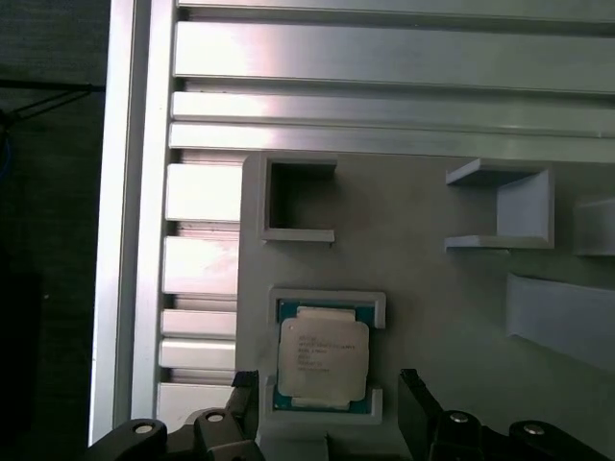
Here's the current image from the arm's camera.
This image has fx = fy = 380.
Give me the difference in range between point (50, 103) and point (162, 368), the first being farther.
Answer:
77.2 cm
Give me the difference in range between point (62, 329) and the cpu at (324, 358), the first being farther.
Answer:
86.5 cm
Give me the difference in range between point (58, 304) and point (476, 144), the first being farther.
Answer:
84.3 cm
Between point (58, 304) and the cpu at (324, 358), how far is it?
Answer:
112.3 cm
